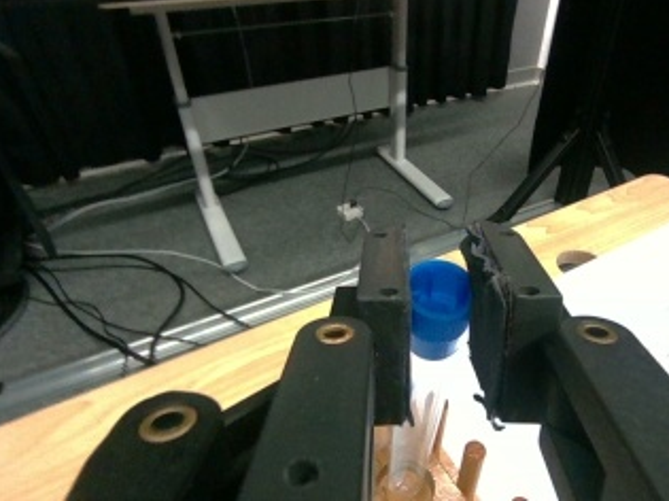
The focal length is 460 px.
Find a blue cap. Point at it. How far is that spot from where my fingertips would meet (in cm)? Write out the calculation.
Where the fingertips would meet: pixel (434, 277), depth ≈ 11.4 cm
Blue cap: pixel (440, 281), depth ≈ 9.3 cm
Forward = object depth − fingertip depth = 9.3 − 11.4 = -2.1 cm
Right of the fingertips ≈ 0.0 cm
Down from the fingertips ≈ -0.1 cm
Straight-line distance = √(forward² + right² + down²) = √((-2.1)² + 0.0² + (-0.1)²) = 2.1 cm
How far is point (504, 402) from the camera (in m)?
0.080
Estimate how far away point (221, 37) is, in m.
1.656
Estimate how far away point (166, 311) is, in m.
1.245
